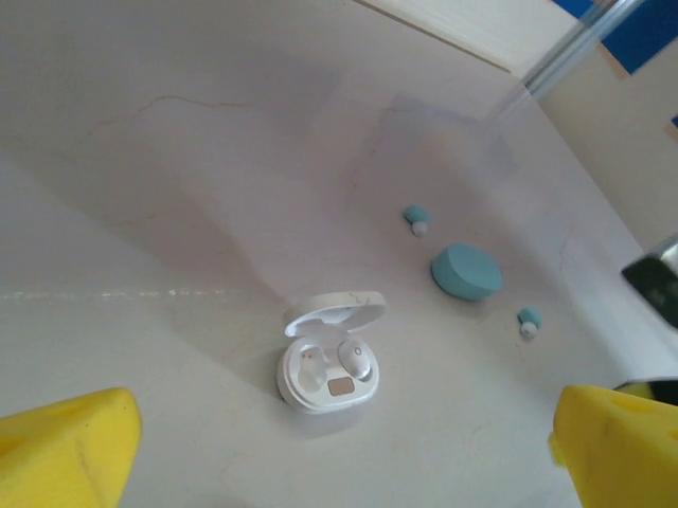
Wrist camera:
Only counting the approach direction, the white plastic earbud near <352, 351> is forward of the fingertip plane by 11.2 cm.
Measured at the fingertips, my distance to the white charging case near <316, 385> is 12.3 cm.
In the left-right direction, the white plastic earbud near <352, 351> is displaced from the claw by 0.5 cm to the right.
